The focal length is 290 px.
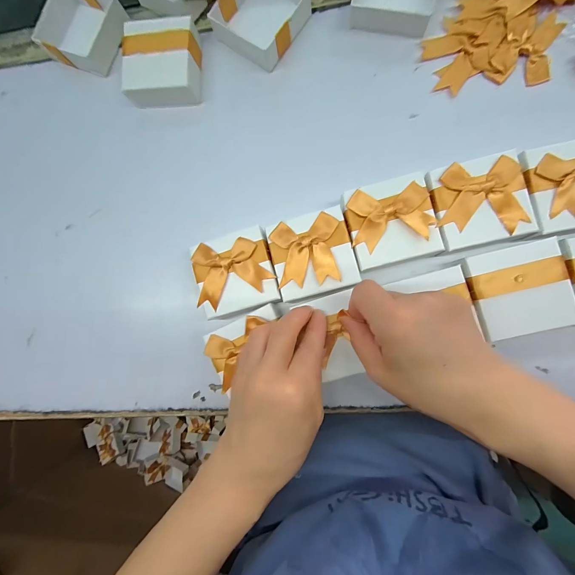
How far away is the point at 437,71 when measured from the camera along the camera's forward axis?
0.880 ft

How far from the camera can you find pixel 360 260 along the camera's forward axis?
0.247m

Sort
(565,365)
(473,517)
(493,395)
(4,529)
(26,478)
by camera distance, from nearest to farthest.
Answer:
1. (493,395)
2. (473,517)
3. (565,365)
4. (4,529)
5. (26,478)

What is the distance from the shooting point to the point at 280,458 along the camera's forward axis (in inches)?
7.45

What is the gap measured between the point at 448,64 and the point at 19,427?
1.225m

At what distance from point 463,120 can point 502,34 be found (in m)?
0.077

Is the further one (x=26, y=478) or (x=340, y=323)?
(x=26, y=478)

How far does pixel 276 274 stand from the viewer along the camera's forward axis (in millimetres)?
255

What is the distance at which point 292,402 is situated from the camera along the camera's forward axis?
188mm

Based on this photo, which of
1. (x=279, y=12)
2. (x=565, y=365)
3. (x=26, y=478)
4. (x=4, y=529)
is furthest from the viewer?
(x=26, y=478)

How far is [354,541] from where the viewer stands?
0.190 metres

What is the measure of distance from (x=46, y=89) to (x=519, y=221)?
0.483 m

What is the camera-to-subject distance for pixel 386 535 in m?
0.196

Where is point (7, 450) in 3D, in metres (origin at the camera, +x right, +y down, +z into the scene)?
(-0.766, 0.444, 0.794)

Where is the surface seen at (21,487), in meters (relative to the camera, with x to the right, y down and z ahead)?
(-0.746, 0.559, 0.813)

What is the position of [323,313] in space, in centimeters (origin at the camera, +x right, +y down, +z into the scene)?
(2.9, 2.2, 24.4)

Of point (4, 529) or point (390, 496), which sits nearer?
point (390, 496)

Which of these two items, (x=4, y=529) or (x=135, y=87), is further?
(x=4, y=529)

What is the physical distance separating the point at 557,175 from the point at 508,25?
147 mm

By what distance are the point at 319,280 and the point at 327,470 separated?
0.580ft

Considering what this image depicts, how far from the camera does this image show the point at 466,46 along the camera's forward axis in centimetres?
26.3

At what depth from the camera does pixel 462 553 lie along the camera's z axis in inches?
7.59

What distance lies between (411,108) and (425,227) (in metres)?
0.126
